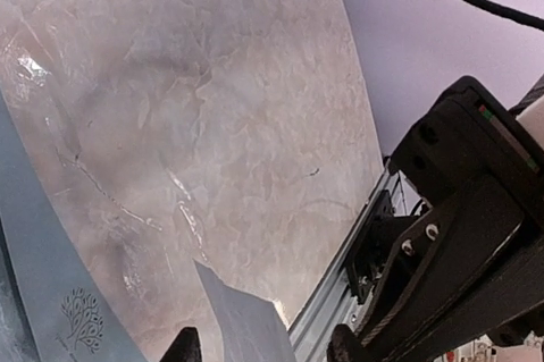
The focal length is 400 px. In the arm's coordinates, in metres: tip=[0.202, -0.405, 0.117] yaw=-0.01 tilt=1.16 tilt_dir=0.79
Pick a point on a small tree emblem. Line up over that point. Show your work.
Small tree emblem: pixel (80, 319)
Where the gripper would land: (65, 302)
Gap right in the image ≈ 0.008 m
Gap up in the image ≈ -0.008 m
Image right, in the arm's axes = (cos(yaw), sin(yaw)) = (cos(-0.01), sin(-0.01)) = (1.000, -0.010)
Image up, in the arm's axes = (-sin(yaw), cos(yaw)) = (0.010, 1.000)
Move = gap right × image right + gap up × image up = 0.008 × (1.000, -0.010) + (-0.008) × (0.010, 1.000) = (0.008, -0.008) m
Goal = tip + move = (0.202, -0.405) + (0.008, -0.008) = (0.210, -0.413) m
Distance to move = √(0.008² + (-0.008)²) = 0.011 m
Lined up to begin with (within 0.02 m)? 0.011 < 0.02, so yes
